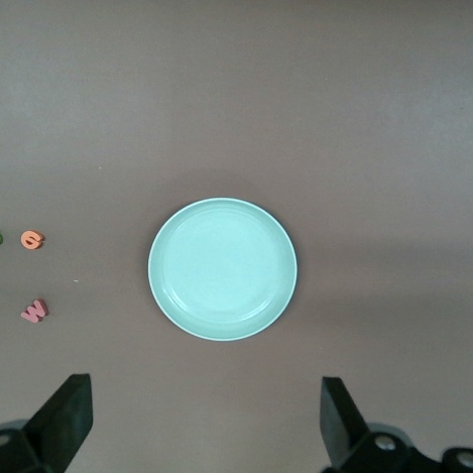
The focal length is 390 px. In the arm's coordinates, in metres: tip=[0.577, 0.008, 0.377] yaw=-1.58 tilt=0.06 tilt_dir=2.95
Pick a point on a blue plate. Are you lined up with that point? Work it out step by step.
Blue plate: pixel (223, 267)
Going straight down, the gripper lands at: (227, 238)
Error right in the picture ≈ -0.008 m
Error up in the picture ≈ -0.040 m
Picture right, in the arm's axes = (cos(yaw), sin(yaw)) = (cos(-1.58), sin(-1.58)) = (-0.009, -1.000)
Picture up, in the arm's axes = (-sin(yaw), cos(yaw)) = (1.000, -0.009)
Move = error right * picture right + error up * picture up = -0.008 * (-0.009, -1.000) + (-0.040) * (1.000, -0.009) = (-0.040, 0.008) m
Target = tip + move = (0.577, 0.008) + (-0.040, 0.008) = (0.537, 0.016) m
Length of the move = sqrt((-0.040)^2 + 0.008^2) = 0.041 m
Lined up (within 0.02 m)? 0.041 >= 0.02, so no
